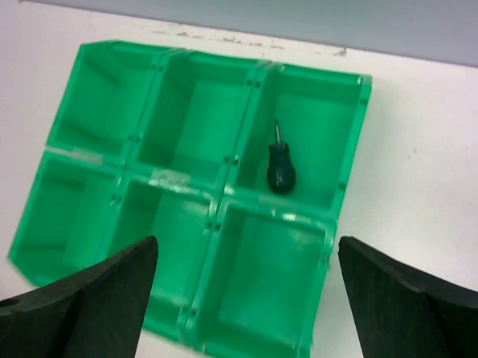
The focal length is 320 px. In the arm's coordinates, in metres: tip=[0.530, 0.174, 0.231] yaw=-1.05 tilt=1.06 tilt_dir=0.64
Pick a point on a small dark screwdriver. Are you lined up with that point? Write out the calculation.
Small dark screwdriver: pixel (279, 170)
Spot straight below the gripper: (291, 254)
Gap right in the picture ≈ -0.007 m
Gap up in the picture ≈ 0.095 m
Picture right, in the arm's axes = (cos(yaw), sin(yaw)) = (cos(-1.05), sin(-1.05)) = (0.498, -0.867)
Picture up, in the arm's axes = (-sin(yaw), cos(yaw)) = (0.867, 0.498)
Move = gap right × picture right + gap up × picture up = -0.007 × (0.498, -0.867) + 0.095 × (0.867, 0.498) = (0.079, 0.053) m
Goal = tip + move = (0.530, 0.174) + (0.079, 0.053) = (0.609, 0.227) m
Length of the move = √(0.079² + 0.053²) = 0.095 m
Lined up (within 0.02 m)? 0.095 ≥ 0.02, so no
